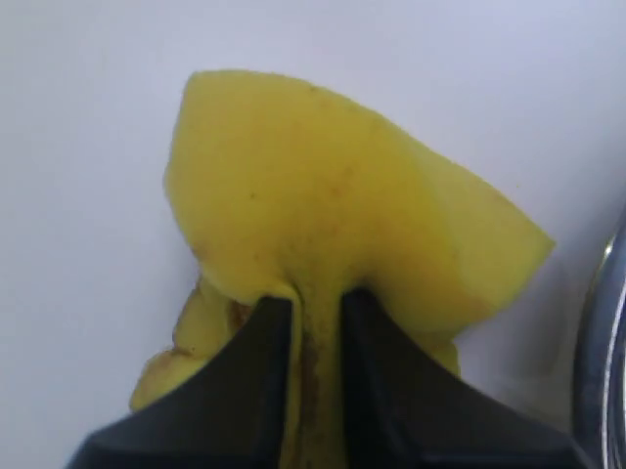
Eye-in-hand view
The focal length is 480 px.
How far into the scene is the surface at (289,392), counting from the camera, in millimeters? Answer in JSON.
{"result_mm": 105}
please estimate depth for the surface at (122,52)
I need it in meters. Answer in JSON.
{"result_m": 0.187}
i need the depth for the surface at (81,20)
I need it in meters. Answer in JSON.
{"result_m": 0.191}
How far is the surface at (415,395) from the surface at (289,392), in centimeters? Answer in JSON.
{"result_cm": 4.3}
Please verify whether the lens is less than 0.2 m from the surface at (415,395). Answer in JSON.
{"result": true}
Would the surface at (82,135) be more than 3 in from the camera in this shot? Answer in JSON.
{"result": true}
